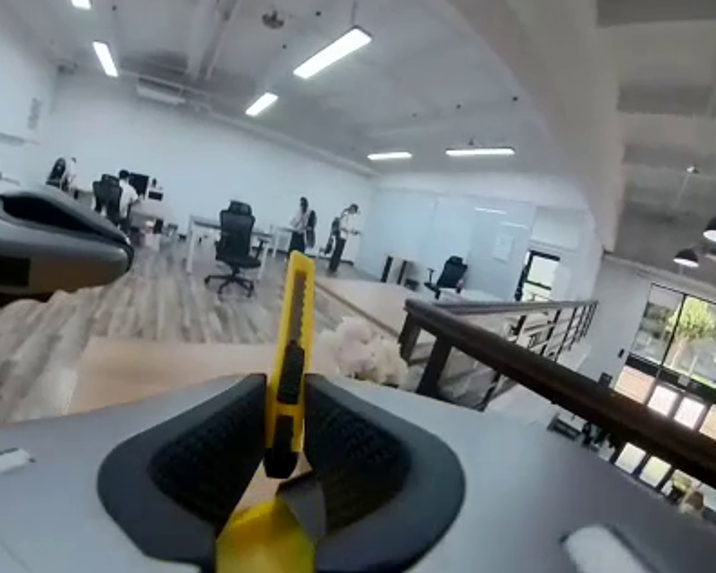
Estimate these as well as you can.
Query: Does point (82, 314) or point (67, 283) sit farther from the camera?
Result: Point (82, 314).
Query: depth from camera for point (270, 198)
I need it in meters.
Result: 5.50 metres.
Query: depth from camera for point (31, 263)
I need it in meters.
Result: 0.07 metres.
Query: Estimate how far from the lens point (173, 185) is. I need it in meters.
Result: 4.31 metres.
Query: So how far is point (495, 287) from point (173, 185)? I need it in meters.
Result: 6.46 metres.
